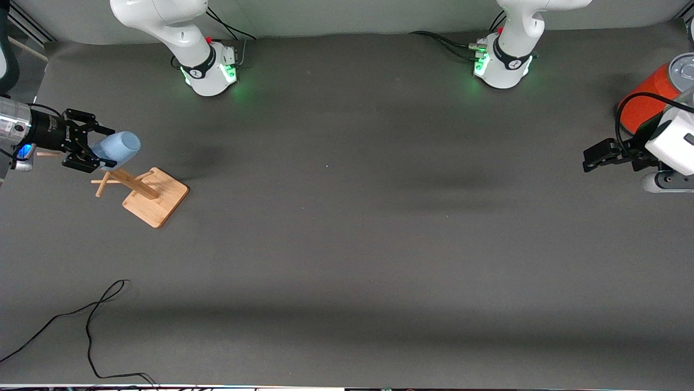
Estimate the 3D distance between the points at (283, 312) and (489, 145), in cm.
82.4
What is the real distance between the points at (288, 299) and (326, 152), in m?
0.478
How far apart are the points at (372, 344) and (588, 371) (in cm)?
56.0
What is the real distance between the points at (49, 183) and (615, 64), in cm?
198.2
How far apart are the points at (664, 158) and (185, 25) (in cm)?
117.3
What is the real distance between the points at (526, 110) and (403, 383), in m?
0.940
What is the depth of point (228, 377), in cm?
94.8
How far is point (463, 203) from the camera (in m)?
1.087
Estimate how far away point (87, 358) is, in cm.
97.7
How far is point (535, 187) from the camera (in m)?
1.094
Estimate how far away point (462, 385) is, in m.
0.917
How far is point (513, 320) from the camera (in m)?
0.964
